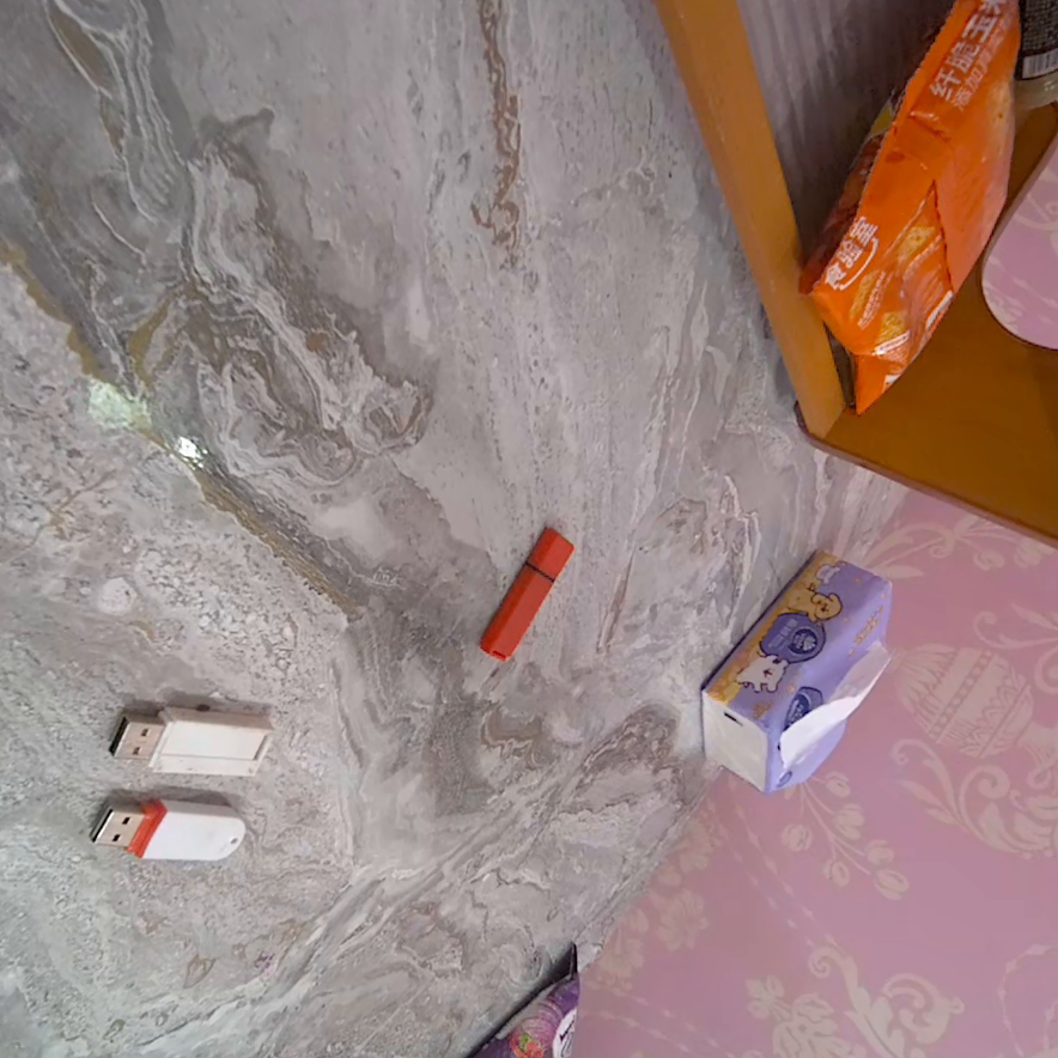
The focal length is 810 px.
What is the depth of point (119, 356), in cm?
18.6
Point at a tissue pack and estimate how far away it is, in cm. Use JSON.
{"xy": [788, 692], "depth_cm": 52.0}
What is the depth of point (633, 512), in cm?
37.7
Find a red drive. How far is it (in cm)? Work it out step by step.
Pixel: (548, 557)
Edges: (491, 655), (561, 535)
Apparent span = sqrt((561 - 491)^2 + (655 - 535)^2) = 139 px
True span ≈ 5.5 cm
Depth = focal length * true span / apparent span = 810 * 5.5 / 139 = 32.1 cm
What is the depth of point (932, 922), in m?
0.626
